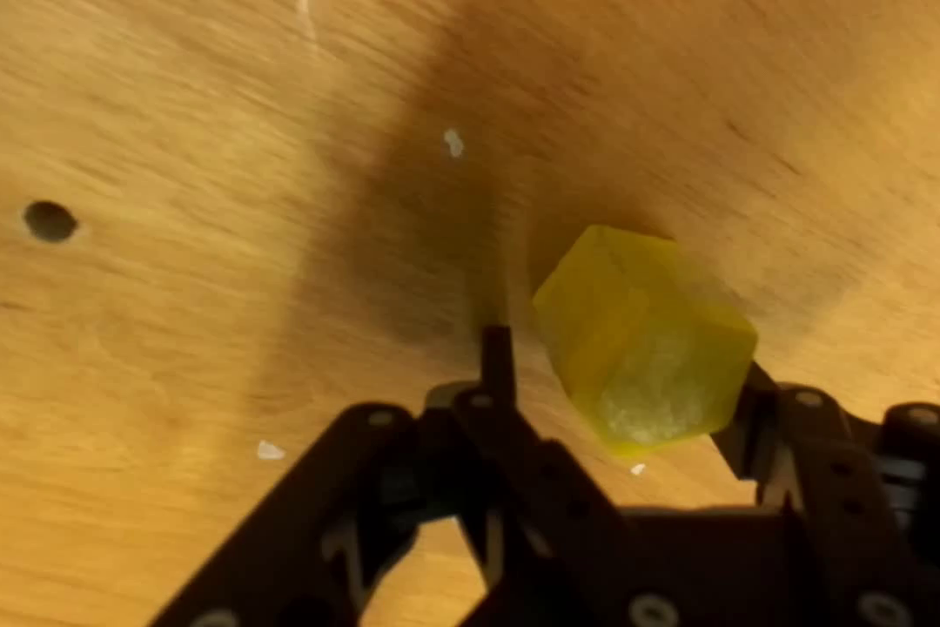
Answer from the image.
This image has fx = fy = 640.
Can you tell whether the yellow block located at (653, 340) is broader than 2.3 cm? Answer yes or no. yes
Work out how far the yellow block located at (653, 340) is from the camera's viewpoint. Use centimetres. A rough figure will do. 12 cm
